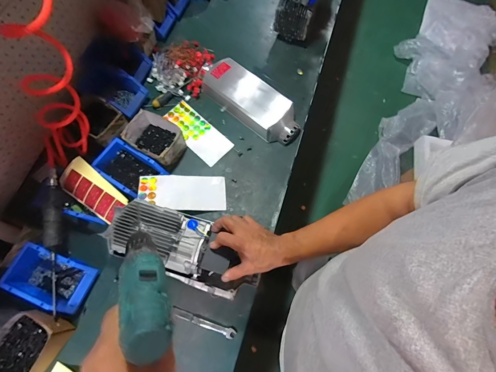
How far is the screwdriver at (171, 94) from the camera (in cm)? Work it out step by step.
Edge pixels: (151, 104), (191, 80)
Actual size across the view: about 15.7 cm
Size in the image = sqrt((191 - 151)^2 + (104 - 80)^2) = 47 px
Focal length: about 270 px
Distance = focal length * actual size / size in the image = 270 * 15.7 / 47 = 90.2 cm
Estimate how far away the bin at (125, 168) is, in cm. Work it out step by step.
Edge pixels: (114, 138), (161, 175)
Actual size across the view: about 17.1 cm
Size in the image = sqrt((161 - 114)^2 + (175 - 138)^2) = 60 px
Distance = focal length * actual size / size in the image = 270 * 17.1 / 60 = 77.0 cm
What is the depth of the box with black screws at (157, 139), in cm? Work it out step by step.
Edge pixels: (130, 120), (183, 155)
Actual size across the view: about 18.8 cm
Size in the image = sqrt((183 - 130)^2 + (155 - 120)^2) = 64 px
Distance = focal length * actual size / size in the image = 270 * 18.8 / 64 = 79.3 cm
